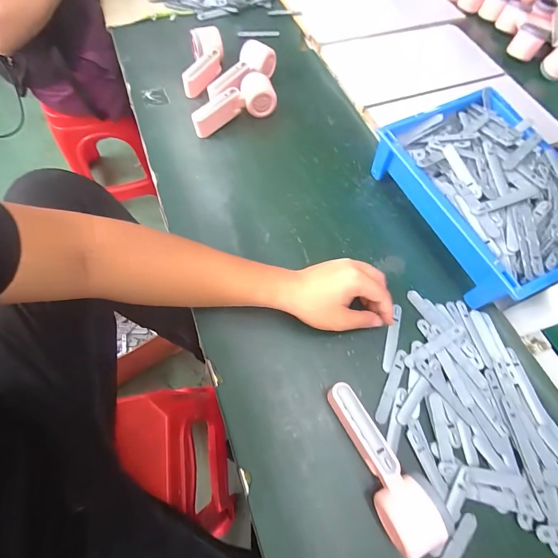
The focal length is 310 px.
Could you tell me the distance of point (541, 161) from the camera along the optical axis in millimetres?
429

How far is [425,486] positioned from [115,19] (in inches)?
42.15

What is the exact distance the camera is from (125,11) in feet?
2.44

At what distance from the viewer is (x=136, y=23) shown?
0.73 metres

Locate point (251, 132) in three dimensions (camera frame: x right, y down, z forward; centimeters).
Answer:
(-5.3, -28.0, 59.3)

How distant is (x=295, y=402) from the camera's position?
0.38 metres

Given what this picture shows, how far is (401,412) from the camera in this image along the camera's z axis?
0.38m

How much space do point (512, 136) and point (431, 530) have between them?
0.52 metres

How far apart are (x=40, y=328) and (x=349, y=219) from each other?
1.557ft

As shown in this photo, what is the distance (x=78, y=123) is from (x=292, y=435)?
1.16 meters

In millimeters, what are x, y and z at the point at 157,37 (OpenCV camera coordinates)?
(-283, -561, 721)

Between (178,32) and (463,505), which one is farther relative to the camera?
(178,32)

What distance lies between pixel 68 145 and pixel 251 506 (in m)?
1.27

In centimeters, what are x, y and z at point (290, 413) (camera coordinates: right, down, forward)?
(1.4, 16.3, 37.4)

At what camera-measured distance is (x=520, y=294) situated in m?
0.36

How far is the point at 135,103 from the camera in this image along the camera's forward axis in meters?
0.61

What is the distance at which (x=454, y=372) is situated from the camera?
0.40 m

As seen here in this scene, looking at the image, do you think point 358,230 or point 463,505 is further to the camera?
point 358,230

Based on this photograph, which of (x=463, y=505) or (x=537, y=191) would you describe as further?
(x=537, y=191)

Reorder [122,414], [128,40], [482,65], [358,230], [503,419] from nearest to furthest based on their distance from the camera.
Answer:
[503,419]
[358,230]
[122,414]
[482,65]
[128,40]

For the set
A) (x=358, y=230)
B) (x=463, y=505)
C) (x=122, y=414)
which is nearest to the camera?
(x=463, y=505)

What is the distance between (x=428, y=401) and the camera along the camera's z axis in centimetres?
37.8

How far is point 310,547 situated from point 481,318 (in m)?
0.35
